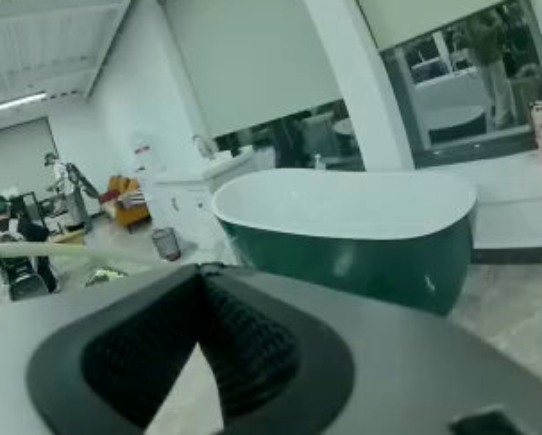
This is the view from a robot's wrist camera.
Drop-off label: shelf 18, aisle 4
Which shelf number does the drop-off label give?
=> Shelf 18
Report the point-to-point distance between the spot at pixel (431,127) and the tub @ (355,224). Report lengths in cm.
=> 72
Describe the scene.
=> A bathtub with a white inside and a dark green outside stands in a bright room, near a white cabinet with a sink tap. Pale blinds partly cover the windows behind it. On the left, people, an orange seat and a waste bin can be seen farther back, and part of the gripper fills the foreground.
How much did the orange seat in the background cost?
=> I can't tell its price from the photo.
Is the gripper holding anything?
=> No, the gripper doesn't appear to be holding anything.
